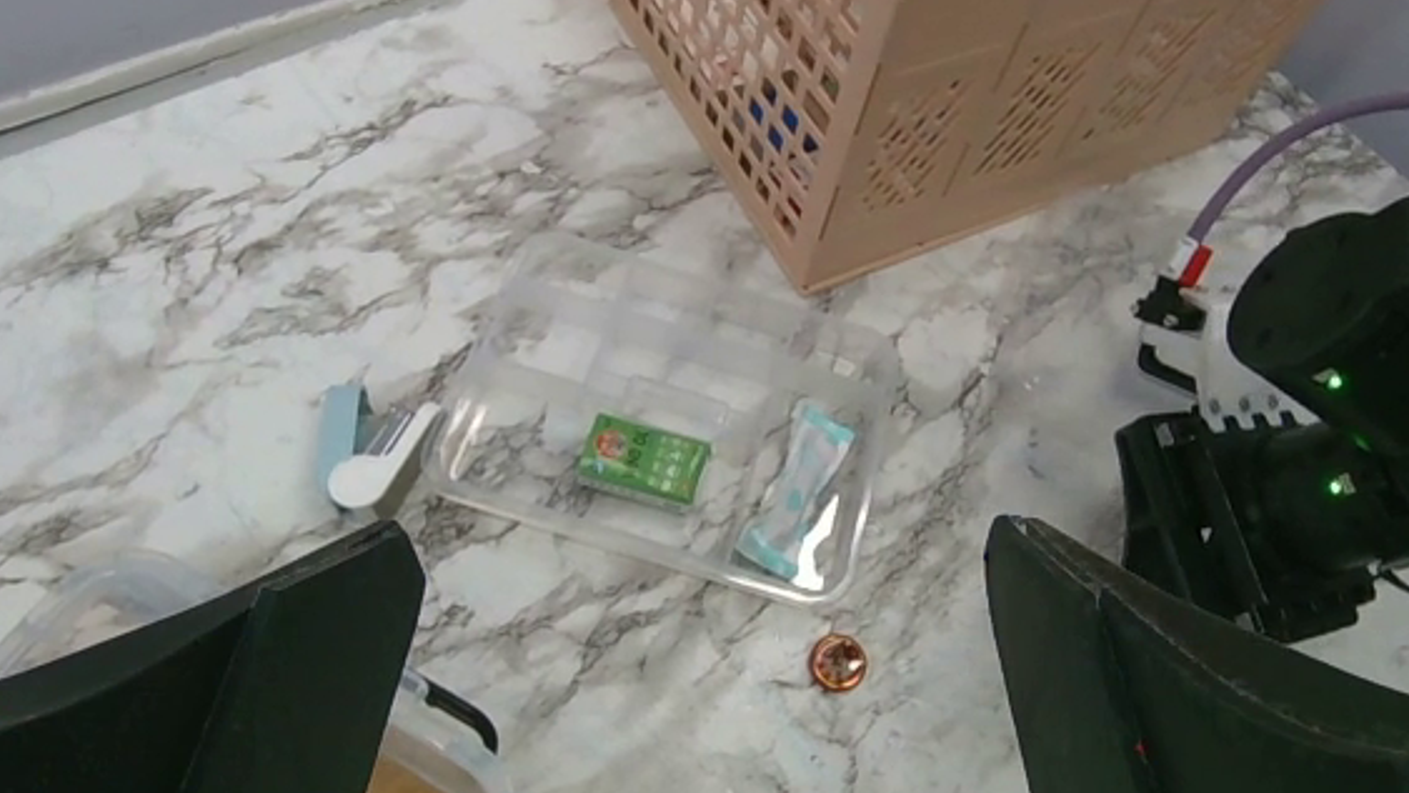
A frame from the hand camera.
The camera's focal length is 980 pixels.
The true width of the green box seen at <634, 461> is 3.4 centimeters.
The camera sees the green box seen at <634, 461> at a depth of 45.9 centimeters.
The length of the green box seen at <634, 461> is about 5.5 centimeters.
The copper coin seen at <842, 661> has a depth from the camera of 45.0 centimeters.
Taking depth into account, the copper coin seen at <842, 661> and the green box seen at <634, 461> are 13.3 centimeters apart.
